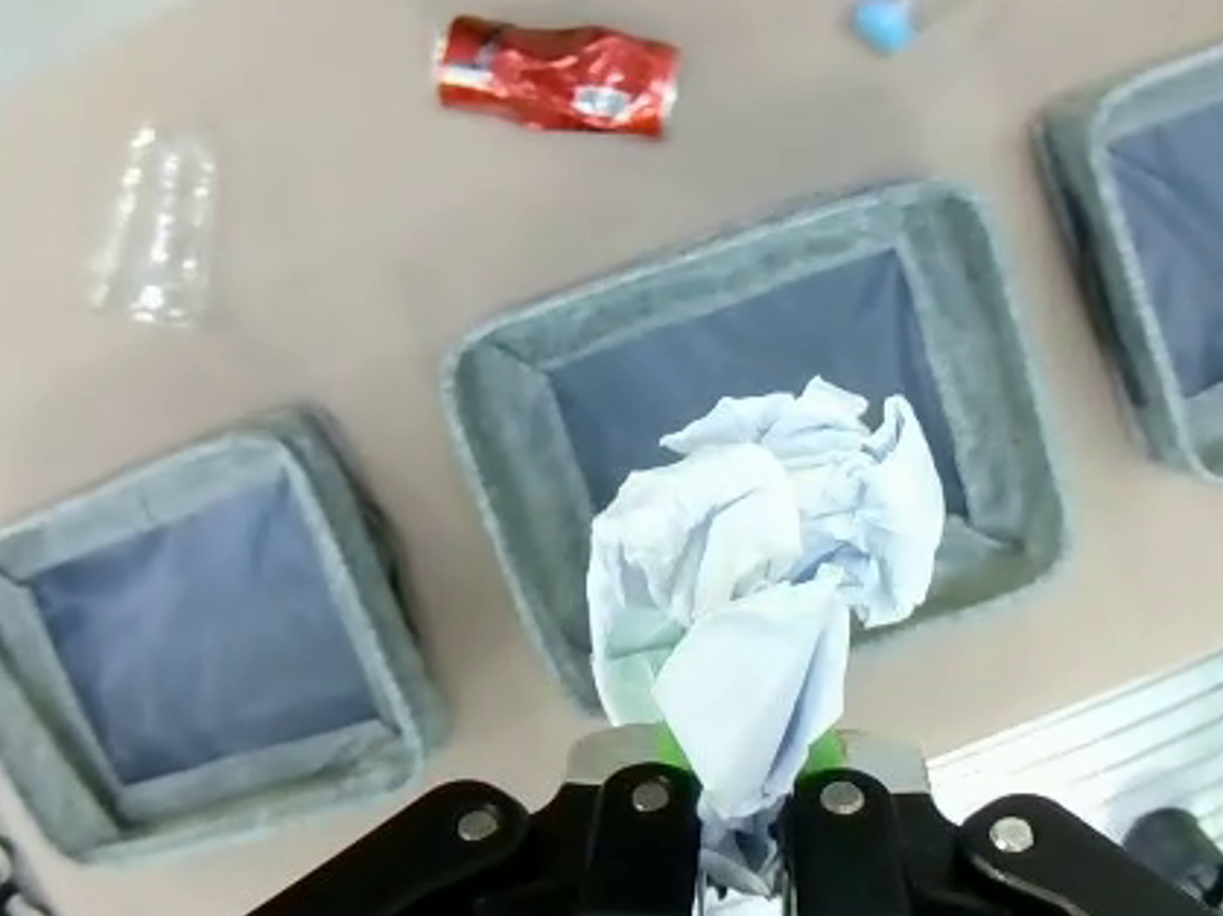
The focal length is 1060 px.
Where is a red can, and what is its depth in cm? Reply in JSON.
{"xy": [544, 77], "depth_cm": 52.1}
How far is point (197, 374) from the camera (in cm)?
59.2
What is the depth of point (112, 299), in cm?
58.5
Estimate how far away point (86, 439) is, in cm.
59.7
